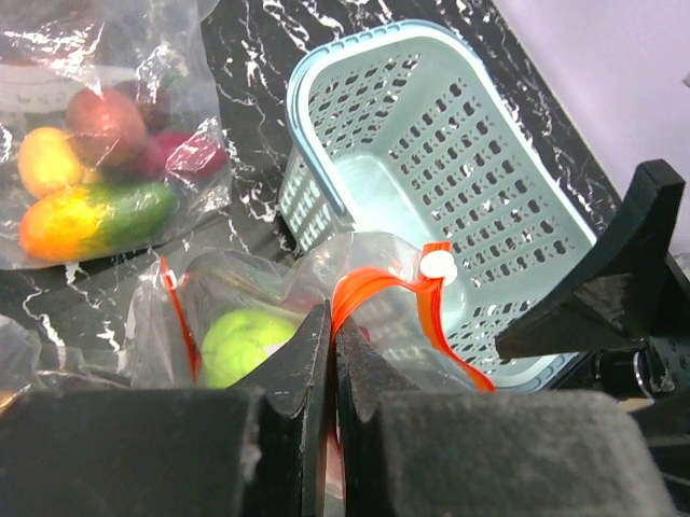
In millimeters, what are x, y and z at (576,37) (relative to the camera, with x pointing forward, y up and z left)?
(662, 356, -379)

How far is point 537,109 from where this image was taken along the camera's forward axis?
2.134 feet

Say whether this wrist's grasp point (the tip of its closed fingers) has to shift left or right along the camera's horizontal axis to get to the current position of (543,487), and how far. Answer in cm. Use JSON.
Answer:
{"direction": "right", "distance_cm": 1.6}

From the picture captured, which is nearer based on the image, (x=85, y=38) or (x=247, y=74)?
(x=85, y=38)

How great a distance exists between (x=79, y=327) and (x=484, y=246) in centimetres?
40.6

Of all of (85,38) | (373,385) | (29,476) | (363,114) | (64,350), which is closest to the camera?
(29,476)

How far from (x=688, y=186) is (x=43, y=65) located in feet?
2.695

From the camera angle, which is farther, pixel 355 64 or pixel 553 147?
pixel 553 147

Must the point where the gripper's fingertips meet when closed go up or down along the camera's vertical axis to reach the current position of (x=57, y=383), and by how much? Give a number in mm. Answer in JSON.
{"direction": "down", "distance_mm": 82}

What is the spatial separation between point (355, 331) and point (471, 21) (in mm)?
701

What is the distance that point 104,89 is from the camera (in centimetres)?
32.3

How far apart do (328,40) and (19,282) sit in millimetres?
444

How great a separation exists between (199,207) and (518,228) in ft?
1.026

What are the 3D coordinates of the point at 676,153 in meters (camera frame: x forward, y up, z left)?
(0.619, 0.160, -0.503)

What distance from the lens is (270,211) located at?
0.452m

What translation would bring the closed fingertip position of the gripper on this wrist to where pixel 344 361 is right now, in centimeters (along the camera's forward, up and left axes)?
(-5.4, -0.4, -0.3)

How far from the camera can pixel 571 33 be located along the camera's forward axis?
66.5cm

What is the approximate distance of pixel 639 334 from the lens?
0.710 feet

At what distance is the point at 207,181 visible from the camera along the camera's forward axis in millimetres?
396

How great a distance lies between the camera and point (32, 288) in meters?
0.358

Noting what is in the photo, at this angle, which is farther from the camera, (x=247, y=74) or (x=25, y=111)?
(x=247, y=74)

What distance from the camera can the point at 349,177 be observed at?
49.3 cm

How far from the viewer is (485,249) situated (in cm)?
46.4

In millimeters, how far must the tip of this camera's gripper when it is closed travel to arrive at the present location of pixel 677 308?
161

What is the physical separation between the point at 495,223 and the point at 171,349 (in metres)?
0.333

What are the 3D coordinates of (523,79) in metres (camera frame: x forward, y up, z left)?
(0.659, 0.287, -0.293)

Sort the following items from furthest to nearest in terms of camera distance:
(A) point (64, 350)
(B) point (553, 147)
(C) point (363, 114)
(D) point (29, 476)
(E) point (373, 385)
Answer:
(B) point (553, 147) → (C) point (363, 114) → (A) point (64, 350) → (E) point (373, 385) → (D) point (29, 476)
